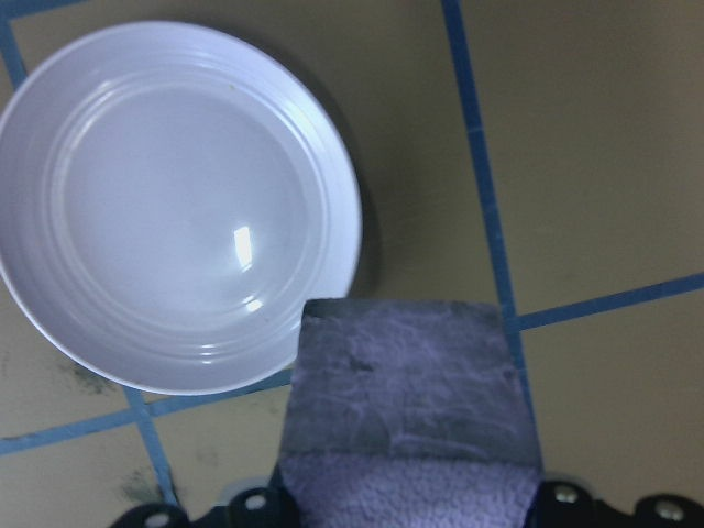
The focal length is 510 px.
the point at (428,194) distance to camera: 299 millimeters.
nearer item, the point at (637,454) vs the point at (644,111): The point at (644,111).
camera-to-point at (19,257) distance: 276 millimeters.
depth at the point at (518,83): 289 millimeters.
